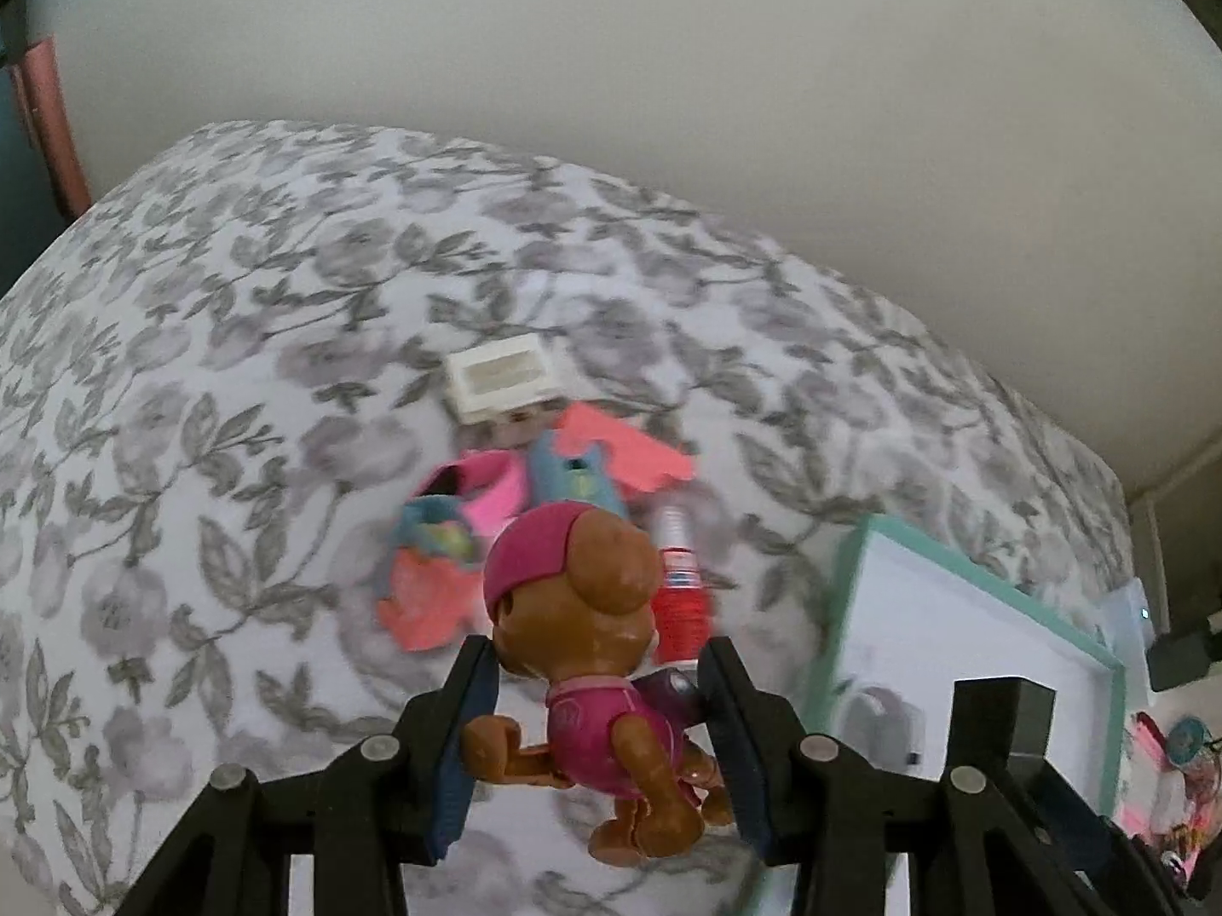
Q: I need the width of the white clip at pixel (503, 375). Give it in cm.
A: approx. 5.5 cm
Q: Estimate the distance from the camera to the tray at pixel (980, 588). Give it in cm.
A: approx. 24.7 cm
